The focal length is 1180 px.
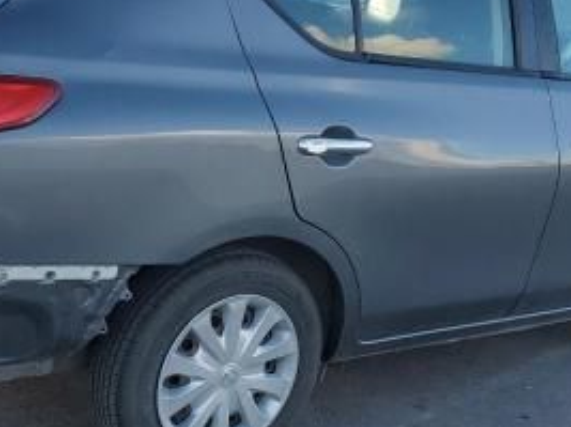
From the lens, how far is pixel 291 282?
3.42 metres

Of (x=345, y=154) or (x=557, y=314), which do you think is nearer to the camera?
(x=345, y=154)

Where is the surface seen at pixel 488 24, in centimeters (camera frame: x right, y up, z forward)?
(66, 61, 387)

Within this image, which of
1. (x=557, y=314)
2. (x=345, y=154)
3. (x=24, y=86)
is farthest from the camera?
(x=557, y=314)

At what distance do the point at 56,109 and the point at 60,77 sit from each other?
9cm

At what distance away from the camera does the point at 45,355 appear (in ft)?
9.99

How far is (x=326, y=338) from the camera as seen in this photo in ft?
12.2

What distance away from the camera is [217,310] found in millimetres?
3322

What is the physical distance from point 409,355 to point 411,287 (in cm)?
97

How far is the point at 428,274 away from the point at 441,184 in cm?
31

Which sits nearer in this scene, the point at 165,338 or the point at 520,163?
the point at 165,338

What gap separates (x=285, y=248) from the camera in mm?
3451

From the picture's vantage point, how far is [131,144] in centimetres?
297

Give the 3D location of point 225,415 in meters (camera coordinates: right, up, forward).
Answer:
(-0.17, -0.59, 3.43)

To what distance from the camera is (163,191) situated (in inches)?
120

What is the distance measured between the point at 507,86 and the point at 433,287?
0.70m

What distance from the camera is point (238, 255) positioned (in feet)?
10.8

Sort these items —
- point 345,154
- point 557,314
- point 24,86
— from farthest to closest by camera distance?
point 557,314
point 345,154
point 24,86

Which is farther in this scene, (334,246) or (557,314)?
(557,314)

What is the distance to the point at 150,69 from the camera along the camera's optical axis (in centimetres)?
305

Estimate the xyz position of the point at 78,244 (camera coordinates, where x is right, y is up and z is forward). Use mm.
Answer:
(-522, -78, 2959)

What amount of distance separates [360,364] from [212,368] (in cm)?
127

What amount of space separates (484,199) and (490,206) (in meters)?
0.04
